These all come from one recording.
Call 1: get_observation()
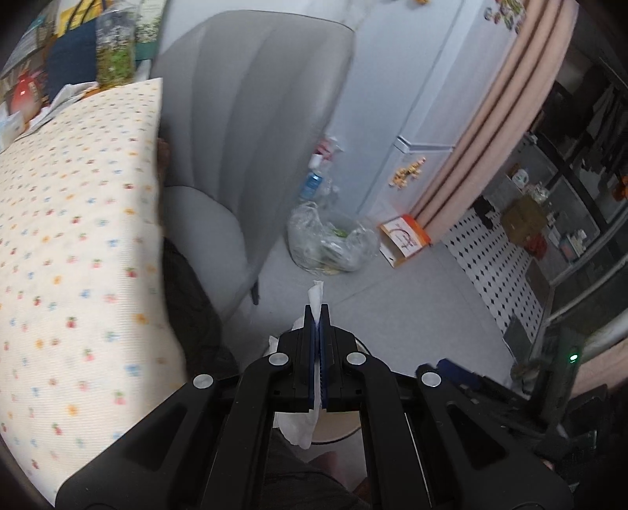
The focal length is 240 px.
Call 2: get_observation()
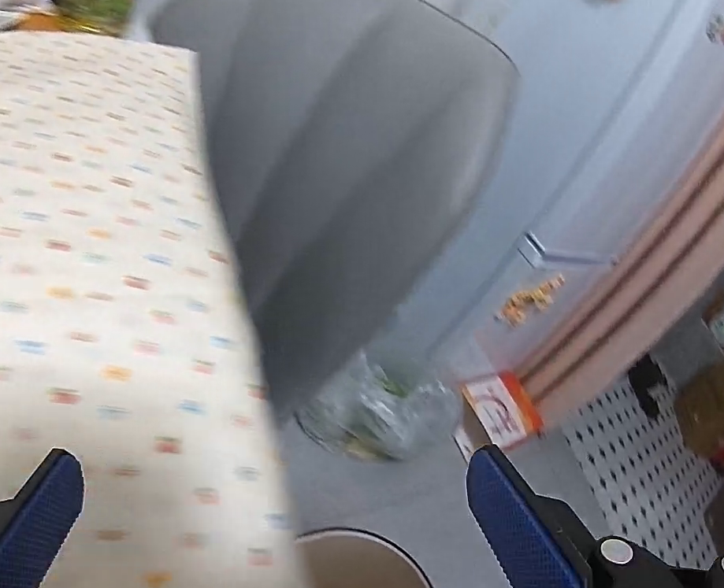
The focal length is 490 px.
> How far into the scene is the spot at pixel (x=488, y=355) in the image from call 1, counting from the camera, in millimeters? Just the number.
1019
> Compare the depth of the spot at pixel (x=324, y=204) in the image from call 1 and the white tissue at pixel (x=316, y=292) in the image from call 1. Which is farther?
spot at pixel (x=324, y=204) in the image from call 1
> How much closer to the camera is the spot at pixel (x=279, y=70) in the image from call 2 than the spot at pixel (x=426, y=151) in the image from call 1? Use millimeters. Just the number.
268
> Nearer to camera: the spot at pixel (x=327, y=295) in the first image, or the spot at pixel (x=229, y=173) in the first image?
spot at pixel (x=229, y=173) in the first image
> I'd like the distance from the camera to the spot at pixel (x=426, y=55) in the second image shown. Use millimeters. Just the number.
489
